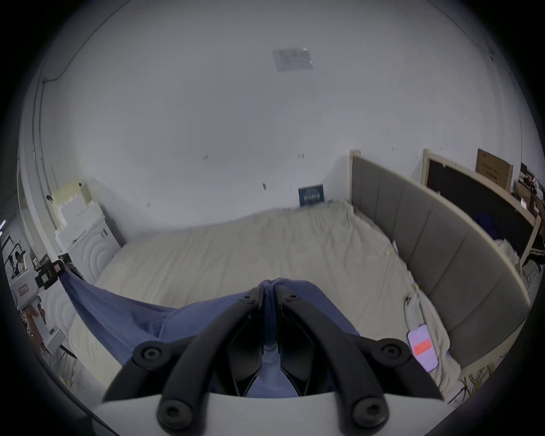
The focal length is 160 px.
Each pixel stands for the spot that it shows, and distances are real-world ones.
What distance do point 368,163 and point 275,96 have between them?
0.646 metres

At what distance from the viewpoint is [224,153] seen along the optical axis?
93.3cm

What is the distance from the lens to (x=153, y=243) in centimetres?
102.7

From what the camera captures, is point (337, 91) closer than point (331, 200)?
Yes

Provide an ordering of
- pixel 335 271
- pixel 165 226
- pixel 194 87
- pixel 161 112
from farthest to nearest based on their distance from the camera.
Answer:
pixel 165 226 → pixel 161 112 → pixel 194 87 → pixel 335 271

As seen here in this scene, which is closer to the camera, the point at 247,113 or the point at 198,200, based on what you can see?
the point at 247,113

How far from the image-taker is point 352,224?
2.487 feet

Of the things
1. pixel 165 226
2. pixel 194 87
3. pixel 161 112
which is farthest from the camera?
pixel 165 226

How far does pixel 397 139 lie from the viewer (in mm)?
869

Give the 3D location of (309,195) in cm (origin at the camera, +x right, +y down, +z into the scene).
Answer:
(25.7, -15.8, 109.6)

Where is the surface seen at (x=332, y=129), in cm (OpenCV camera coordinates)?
(37.6, -55.7, 87.0)

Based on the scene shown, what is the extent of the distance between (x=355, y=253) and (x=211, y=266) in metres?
0.666

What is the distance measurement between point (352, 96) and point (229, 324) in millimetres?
1193

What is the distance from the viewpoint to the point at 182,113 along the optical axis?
2.533 feet

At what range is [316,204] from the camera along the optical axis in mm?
1061

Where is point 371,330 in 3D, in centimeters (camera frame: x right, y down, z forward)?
(29.4, 33.5, 34.6)

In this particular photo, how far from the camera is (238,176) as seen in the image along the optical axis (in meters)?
1.016

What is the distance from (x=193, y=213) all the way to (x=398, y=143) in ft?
5.449

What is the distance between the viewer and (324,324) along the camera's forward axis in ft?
0.199

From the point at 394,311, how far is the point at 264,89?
47.10 inches

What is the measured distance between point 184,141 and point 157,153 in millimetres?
238

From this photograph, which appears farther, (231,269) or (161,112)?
(161,112)

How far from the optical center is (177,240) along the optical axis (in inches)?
39.66
